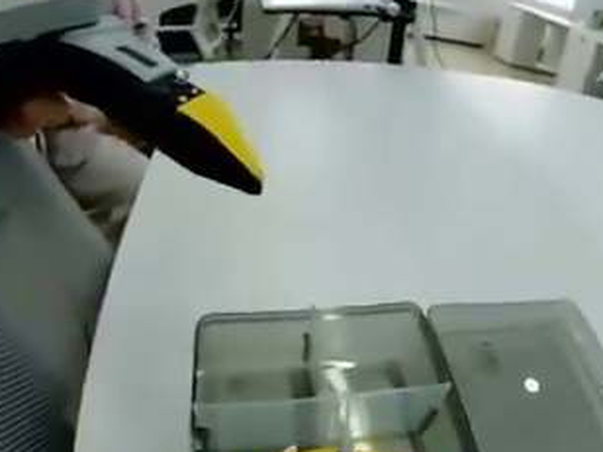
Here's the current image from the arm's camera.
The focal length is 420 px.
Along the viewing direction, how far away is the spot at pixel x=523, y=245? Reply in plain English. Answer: The spot at pixel x=523, y=245 is at a depth of 12.6 inches.
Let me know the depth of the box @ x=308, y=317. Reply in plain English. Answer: Looking through the camera, the box @ x=308, y=317 is about 7.9 inches away.
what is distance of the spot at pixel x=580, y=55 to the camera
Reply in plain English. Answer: The spot at pixel x=580, y=55 is at a depth of 110.1 inches.
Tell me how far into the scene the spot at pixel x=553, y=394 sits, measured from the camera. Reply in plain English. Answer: In this image, the depth of the spot at pixel x=553, y=394 is roughly 7.0 inches.
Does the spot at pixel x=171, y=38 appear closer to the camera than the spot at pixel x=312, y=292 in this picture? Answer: no
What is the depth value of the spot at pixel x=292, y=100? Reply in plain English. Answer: The z-distance from the camera to the spot at pixel x=292, y=100 is 21.8 inches.
